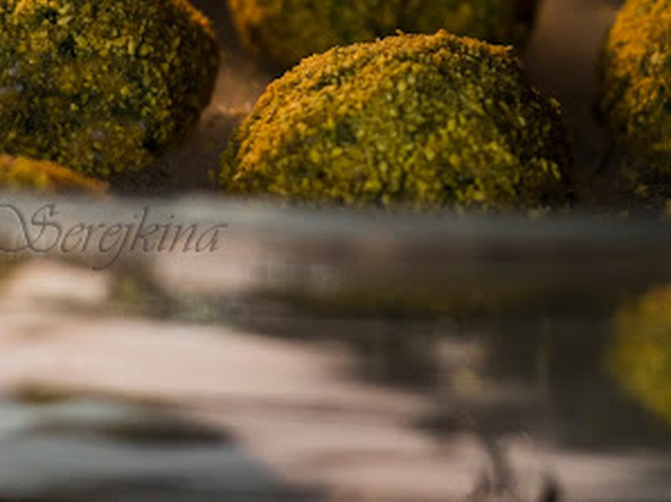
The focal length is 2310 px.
Give me a length estimate for the green herb crusted ball near x=404, y=131.
I'd guess 5.3cm.
Tell me the distance between the camera and the green herb crusted ball near x=404, y=131.
The camera is 36.4cm from the green herb crusted ball near x=404, y=131.
